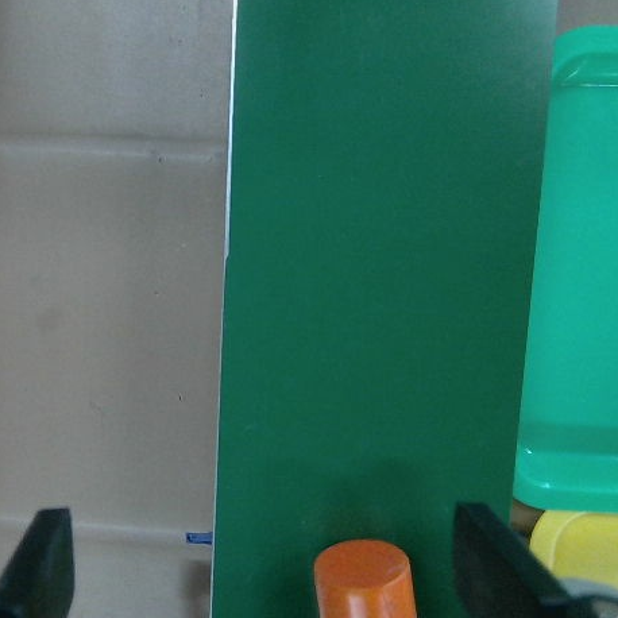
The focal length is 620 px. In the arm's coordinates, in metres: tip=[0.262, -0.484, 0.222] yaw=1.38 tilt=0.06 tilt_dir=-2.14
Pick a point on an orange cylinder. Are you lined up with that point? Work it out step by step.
Orange cylinder: at (362, 574)
Where the gripper would land: (255, 389)
Error right in the image ≈ 0.048 m
Error up in the image ≈ -0.081 m
Image right, in the arm's axes = (cos(yaw), sin(yaw)) = (cos(1.38), sin(1.38)) = (0.190, 0.982)
Image up, in the arm's axes = (-sin(yaw), cos(yaw)) = (-0.982, 0.190)
Move = error right * image right + error up * image up = 0.048 * (0.190, 0.982) + (-0.081) * (-0.982, 0.190) = (0.089, 0.032) m
Goal = tip + move = (0.262, -0.484) + (0.089, 0.032) = (0.351, -0.452) m
Distance to move = sqrt(0.089^2 + 0.032^2) = 0.095 m
Lined up (within 0.02 m)? 0.095 >= 0.02, so no
